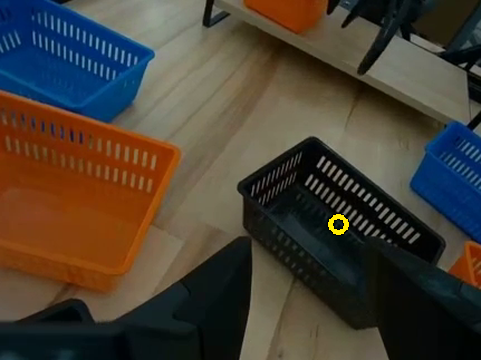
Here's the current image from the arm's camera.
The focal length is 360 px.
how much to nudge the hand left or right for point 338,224 48 mm to the right
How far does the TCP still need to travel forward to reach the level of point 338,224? about 232 mm
